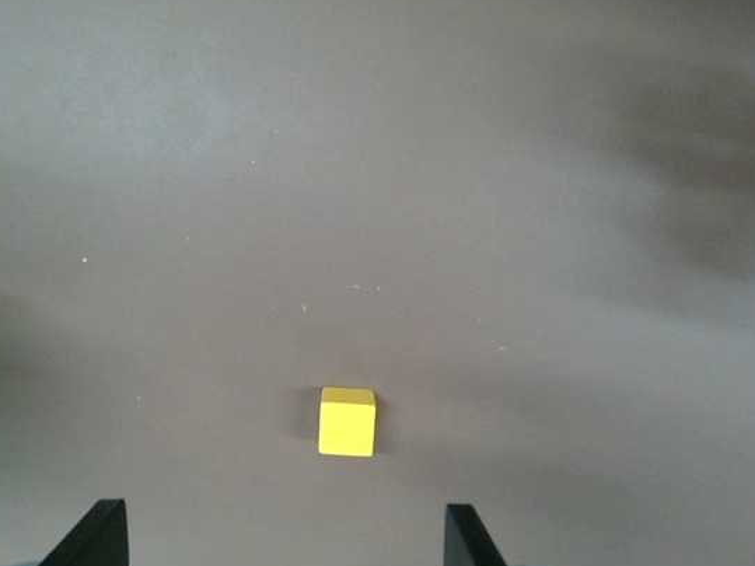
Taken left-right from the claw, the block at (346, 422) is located 0.03 m right.
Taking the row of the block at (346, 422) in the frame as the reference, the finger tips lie below it.
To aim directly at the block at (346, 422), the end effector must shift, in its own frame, down.
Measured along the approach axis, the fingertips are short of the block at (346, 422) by 0.32 m.
